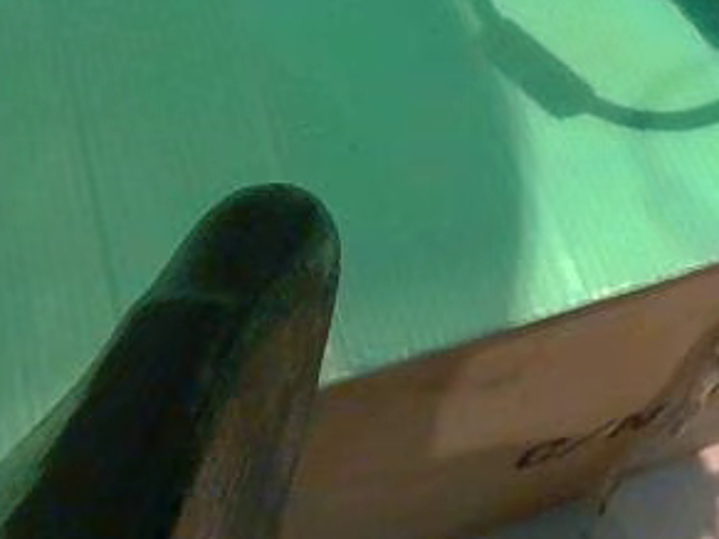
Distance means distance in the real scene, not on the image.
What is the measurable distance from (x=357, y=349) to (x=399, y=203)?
0.119 feet

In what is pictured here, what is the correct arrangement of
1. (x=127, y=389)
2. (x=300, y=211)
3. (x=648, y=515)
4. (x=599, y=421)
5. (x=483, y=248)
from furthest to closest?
1. (x=648, y=515)
2. (x=599, y=421)
3. (x=483, y=248)
4. (x=300, y=211)
5. (x=127, y=389)

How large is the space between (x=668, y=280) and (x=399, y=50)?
87 millimetres

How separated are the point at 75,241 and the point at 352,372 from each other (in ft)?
0.219

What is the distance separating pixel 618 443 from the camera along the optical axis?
50.3 centimetres

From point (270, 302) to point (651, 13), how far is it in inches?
8.10

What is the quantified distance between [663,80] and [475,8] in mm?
52

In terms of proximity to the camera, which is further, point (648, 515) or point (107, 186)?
point (648, 515)

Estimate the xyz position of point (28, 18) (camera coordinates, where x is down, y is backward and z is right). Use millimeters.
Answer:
(-61, -251, -80)

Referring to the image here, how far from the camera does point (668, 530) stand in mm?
689

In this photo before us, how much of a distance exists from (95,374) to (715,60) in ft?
0.711

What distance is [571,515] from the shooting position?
69.2 cm

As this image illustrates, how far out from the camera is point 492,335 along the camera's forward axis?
222 millimetres

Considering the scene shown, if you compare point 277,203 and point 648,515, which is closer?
point 277,203

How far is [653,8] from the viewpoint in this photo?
0.255 m

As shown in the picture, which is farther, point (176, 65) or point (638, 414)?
point (638, 414)

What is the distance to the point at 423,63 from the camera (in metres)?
0.247

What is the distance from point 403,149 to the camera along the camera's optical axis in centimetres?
23.7

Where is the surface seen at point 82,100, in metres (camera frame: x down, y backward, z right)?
(-0.040, -0.241, -0.064)

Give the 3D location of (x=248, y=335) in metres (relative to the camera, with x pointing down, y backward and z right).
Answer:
(0.005, -0.075, -0.008)

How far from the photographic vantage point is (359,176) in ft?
0.767

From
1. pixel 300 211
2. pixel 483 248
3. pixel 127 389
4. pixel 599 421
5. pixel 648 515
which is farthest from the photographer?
pixel 648 515

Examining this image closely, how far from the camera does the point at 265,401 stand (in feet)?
0.261
